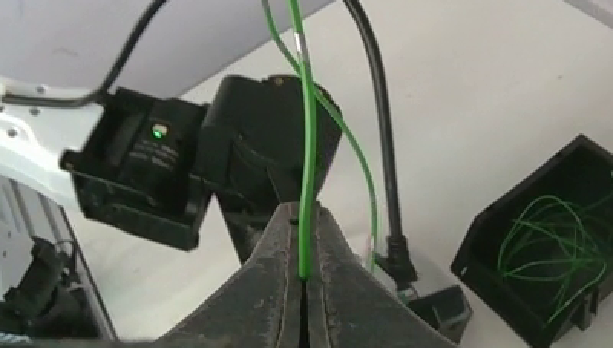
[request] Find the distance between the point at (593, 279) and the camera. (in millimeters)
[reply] 595 millimeters.
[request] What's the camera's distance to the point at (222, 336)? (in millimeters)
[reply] It's about 78 millimeters away.
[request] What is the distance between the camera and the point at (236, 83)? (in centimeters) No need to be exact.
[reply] Roughly 33 centimeters.
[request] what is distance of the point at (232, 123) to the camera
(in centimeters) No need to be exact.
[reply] Roughly 33 centimeters.
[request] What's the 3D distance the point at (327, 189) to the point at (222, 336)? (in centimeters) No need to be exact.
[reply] They're about 71 centimeters apart.
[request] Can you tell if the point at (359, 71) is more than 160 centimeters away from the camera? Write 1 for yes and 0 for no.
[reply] 0
